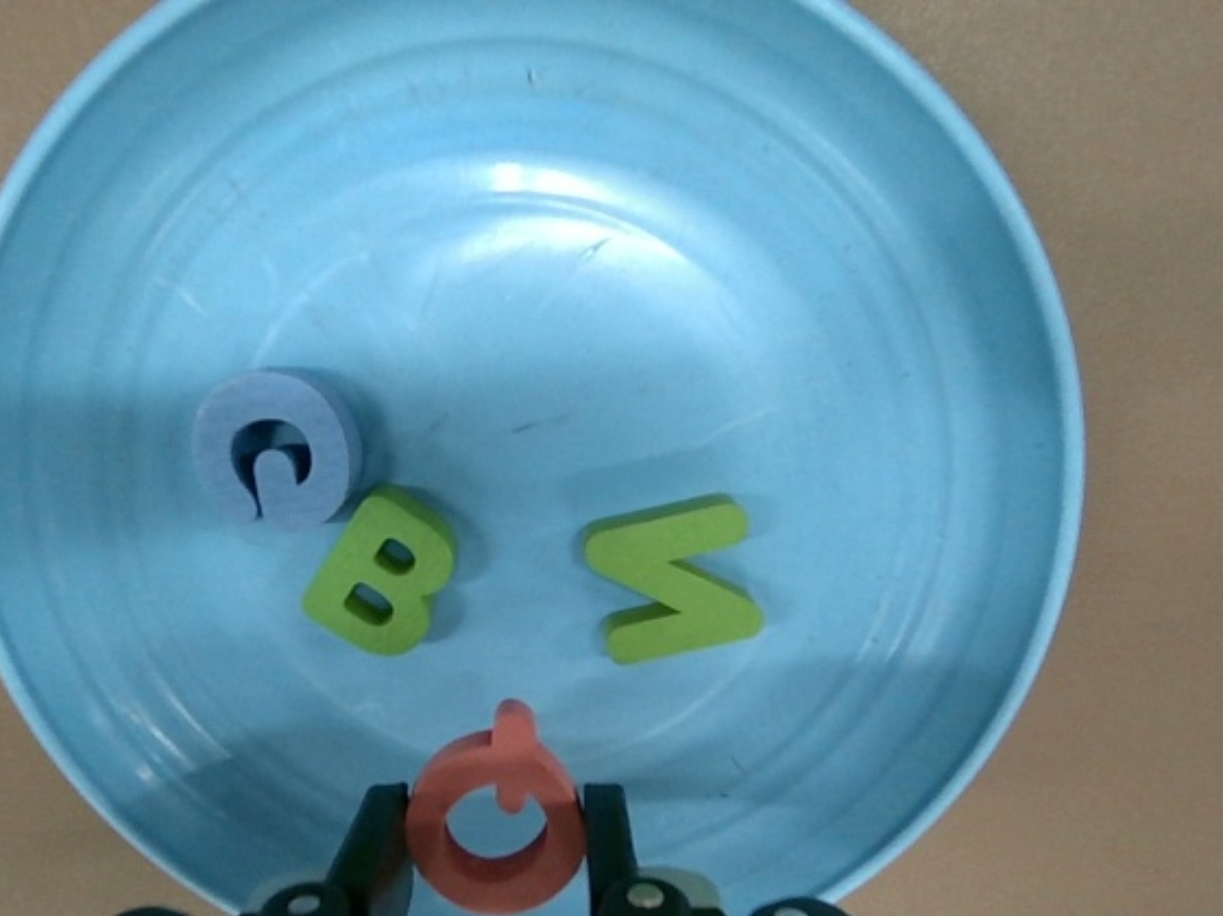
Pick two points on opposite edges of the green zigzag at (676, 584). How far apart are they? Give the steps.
Actual size ~ 2.9 cm
Edge pixels: (660, 509), (691, 650)
Size in the image = sqrt((691 - 660)**2 + (650 - 509)**2) = 144 px
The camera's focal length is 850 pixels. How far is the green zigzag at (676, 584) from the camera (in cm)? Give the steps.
Depth = focal length * actual size / size in the image = 850 * 2.9 / 144 = 17.1 cm
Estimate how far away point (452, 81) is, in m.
0.142
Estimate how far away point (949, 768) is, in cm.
16.0
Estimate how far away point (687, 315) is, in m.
0.156
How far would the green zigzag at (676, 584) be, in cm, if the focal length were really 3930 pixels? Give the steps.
Depth = focal length * actual size / size in the image = 3930 * 2.9 / 144 = 79.1 cm
